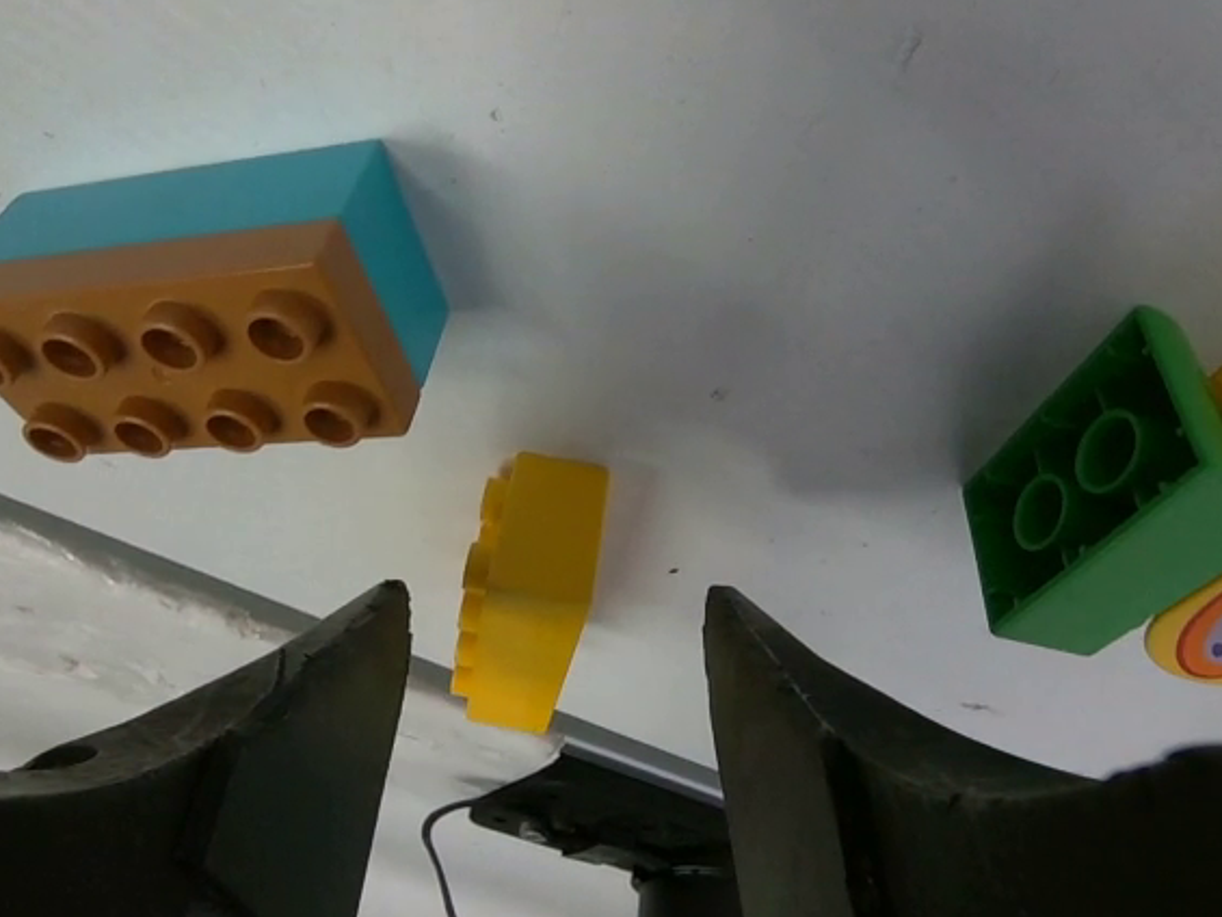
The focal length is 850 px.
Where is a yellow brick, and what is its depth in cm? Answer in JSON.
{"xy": [530, 589], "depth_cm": 15.4}
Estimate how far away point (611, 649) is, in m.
0.230
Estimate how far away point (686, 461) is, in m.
0.166
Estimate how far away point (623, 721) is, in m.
0.266
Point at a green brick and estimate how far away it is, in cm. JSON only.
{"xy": [1106, 513], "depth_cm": 12.8}
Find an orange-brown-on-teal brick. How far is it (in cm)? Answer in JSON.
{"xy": [189, 308], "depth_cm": 11.0}
